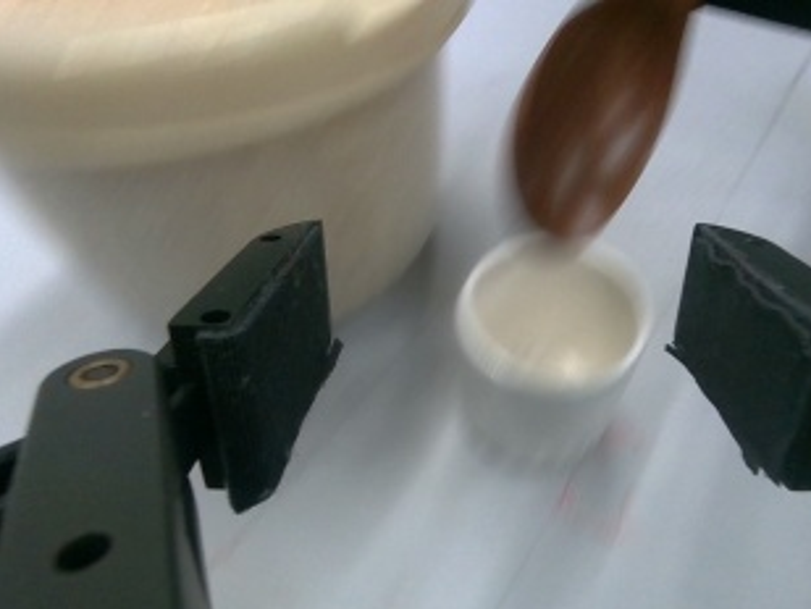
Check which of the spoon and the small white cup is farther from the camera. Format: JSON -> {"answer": "small white cup"}
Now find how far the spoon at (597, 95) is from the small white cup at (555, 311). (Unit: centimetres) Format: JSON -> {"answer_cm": 7.4}
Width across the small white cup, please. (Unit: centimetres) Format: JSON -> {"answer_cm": 5.9}
